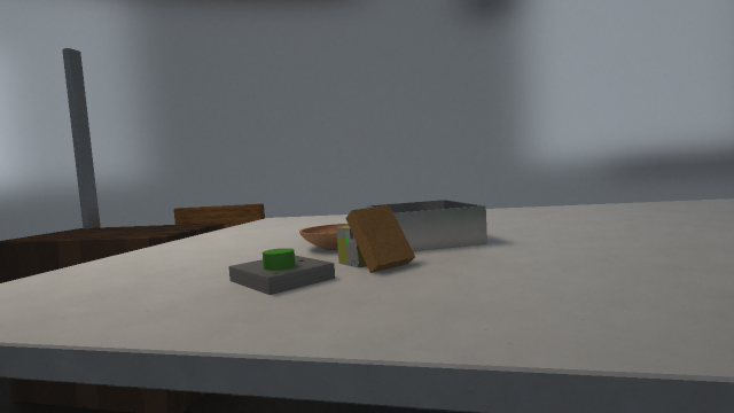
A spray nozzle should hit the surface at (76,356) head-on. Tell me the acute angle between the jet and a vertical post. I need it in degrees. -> 90°
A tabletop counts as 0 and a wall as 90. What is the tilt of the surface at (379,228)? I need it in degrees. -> 55°
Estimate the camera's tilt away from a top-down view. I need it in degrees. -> 86°
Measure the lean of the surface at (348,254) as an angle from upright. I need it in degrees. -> 0°
